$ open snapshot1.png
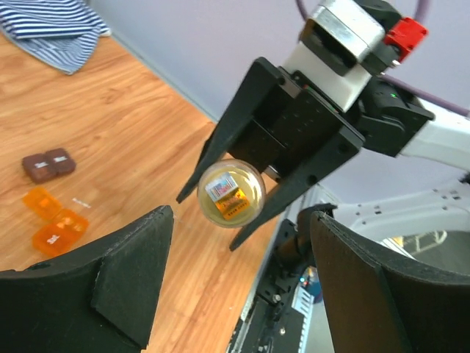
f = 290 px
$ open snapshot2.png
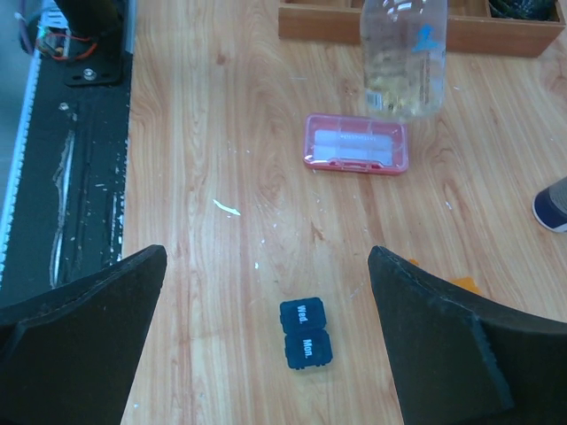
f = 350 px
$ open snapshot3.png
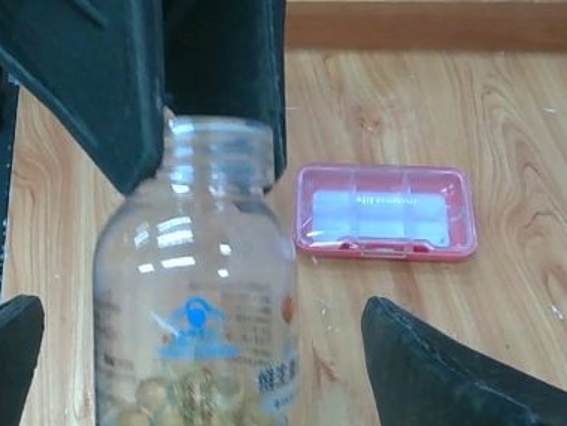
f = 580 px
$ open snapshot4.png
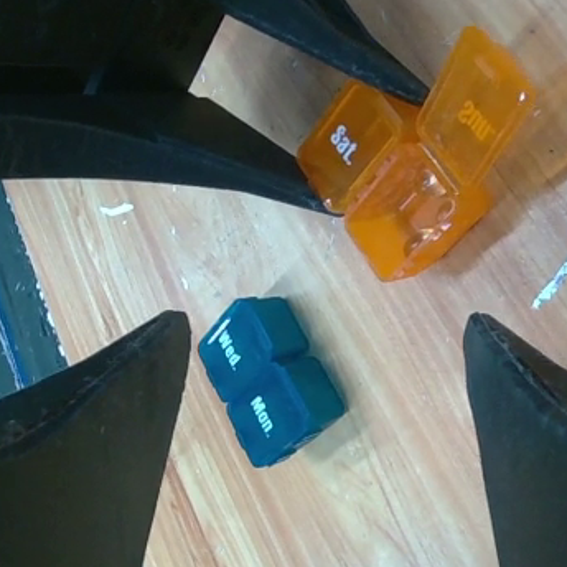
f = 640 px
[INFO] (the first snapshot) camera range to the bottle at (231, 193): 7 inches
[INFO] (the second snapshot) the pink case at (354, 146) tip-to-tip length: 4 inches
